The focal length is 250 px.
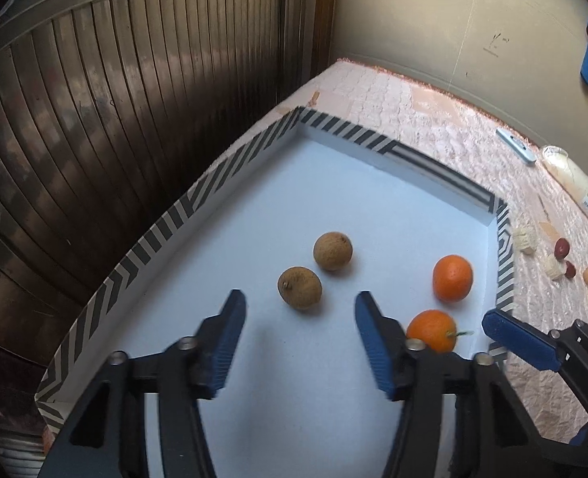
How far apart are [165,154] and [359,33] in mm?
633

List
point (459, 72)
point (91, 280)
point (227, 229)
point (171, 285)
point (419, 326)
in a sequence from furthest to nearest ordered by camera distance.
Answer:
point (459, 72) > point (91, 280) > point (227, 229) > point (171, 285) > point (419, 326)

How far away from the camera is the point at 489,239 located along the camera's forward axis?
0.18 meters

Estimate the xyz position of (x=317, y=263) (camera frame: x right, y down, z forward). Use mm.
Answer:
(15, 15, 153)

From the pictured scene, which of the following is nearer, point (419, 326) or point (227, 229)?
point (419, 326)

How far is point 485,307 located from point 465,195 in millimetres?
104

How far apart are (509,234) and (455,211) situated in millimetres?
61

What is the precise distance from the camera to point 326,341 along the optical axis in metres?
0.13

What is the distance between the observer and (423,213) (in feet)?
0.63

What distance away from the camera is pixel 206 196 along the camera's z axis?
165 millimetres

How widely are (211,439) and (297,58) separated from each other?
70.7 cm

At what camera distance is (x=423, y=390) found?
0.05 metres

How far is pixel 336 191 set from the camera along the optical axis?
0.658ft

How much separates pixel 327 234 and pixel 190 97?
0.29 meters

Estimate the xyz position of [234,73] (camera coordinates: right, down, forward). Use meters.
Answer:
(-0.103, -0.284, 0.349)

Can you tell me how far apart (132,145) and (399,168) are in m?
0.29

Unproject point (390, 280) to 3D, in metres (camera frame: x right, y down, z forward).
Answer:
(0.065, 0.028, 0.157)

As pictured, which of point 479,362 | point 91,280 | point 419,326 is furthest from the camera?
point 91,280

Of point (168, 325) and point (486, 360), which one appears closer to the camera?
point (486, 360)

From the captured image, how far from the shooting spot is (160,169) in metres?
0.29

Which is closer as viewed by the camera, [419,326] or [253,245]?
[419,326]

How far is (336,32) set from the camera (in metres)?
0.53

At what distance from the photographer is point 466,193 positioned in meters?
0.18
